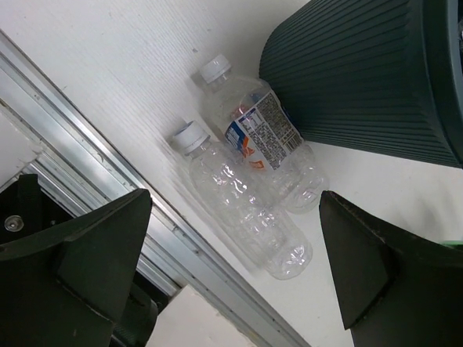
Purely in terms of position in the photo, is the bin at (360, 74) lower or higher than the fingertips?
The bin at (360, 74) is higher in the photo.
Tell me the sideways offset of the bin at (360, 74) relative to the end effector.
About 0.085 m right, I think.
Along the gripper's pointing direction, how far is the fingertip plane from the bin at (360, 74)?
0.102 m in the pointing direction.
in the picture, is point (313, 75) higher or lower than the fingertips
In the picture, point (313, 75) appears higher than the fingertips.
